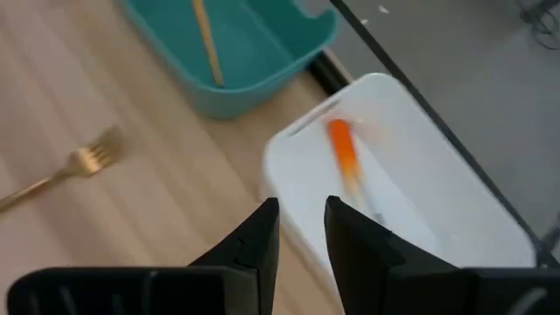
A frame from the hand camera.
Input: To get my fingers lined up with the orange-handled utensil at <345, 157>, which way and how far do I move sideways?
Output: Something like 5.6 cm to the right.
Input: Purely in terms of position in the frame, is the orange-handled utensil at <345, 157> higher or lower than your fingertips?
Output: The orange-handled utensil at <345, 157> is higher in the frame.
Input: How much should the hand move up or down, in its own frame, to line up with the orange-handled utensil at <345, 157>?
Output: It's 4.2 cm down in the gripper's frame.
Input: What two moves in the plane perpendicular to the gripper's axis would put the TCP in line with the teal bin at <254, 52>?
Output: Move 3.6 cm to the left and 5.6 cm up.
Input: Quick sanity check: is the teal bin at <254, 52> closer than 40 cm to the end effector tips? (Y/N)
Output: Y.
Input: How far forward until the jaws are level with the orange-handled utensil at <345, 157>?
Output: 17.0 cm along the approach axis.
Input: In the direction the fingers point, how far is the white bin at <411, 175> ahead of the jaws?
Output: Around 14.7 cm forward.
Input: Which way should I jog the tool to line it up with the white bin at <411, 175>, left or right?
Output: Right, as far as I can tell.
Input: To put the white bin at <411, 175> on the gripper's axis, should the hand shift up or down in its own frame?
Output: It's down.
